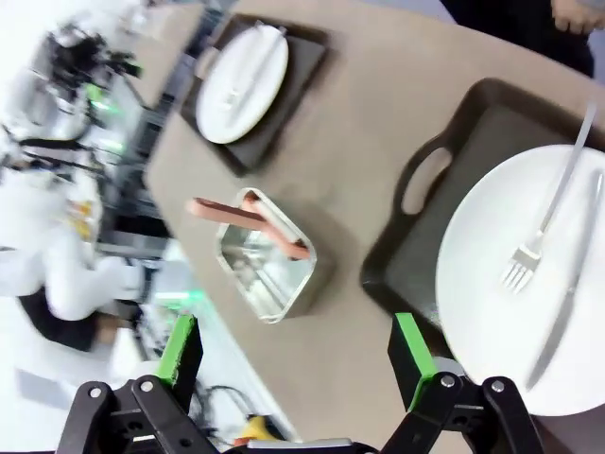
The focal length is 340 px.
Relative to the camera, the spot at pixel (165,177) sits at a depth of 819 mm.
Relative to the camera, the spot at pixel (174,243) sits at a depth of 1028 mm.
Relative to the camera, the spot at pixel (456,33) sits at a depth of 368 mm.
Relative to the camera, the spot at pixel (364,382) sits at a depth of 389 mm.
Relative to the camera, the spot at pixel (146,390) sits at a depth of 90 mm.
